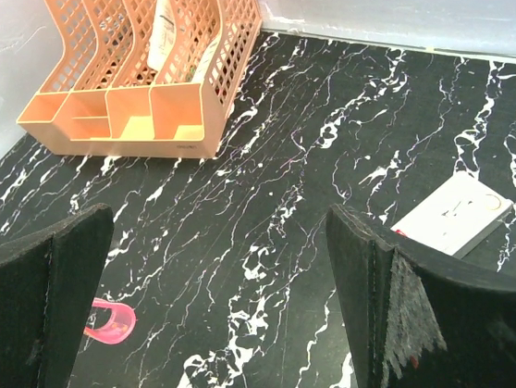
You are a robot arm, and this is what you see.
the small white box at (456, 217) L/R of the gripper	right
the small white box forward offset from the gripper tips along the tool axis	9.3 centimeters
